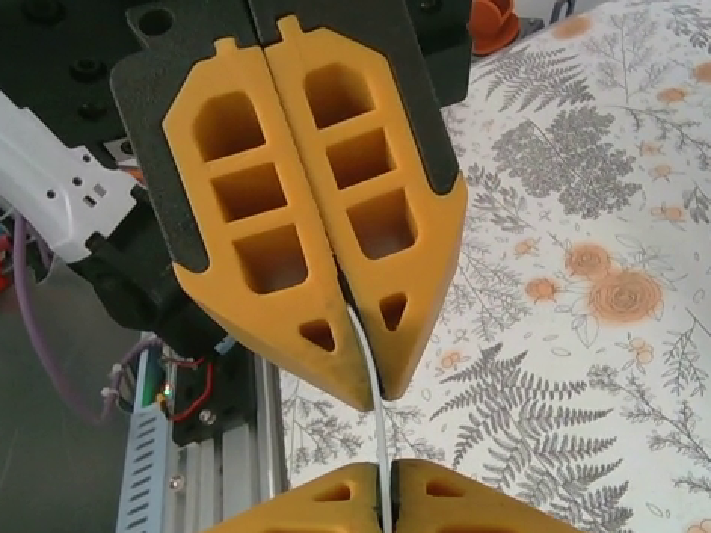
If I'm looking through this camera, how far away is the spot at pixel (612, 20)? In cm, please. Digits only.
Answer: 59.9
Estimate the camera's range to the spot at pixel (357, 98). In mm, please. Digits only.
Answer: 107
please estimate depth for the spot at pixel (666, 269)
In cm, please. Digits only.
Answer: 38.2
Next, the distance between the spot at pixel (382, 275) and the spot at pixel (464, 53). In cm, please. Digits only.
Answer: 8.0
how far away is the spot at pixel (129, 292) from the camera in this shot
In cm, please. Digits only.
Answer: 42.5
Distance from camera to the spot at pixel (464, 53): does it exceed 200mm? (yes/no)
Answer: No.
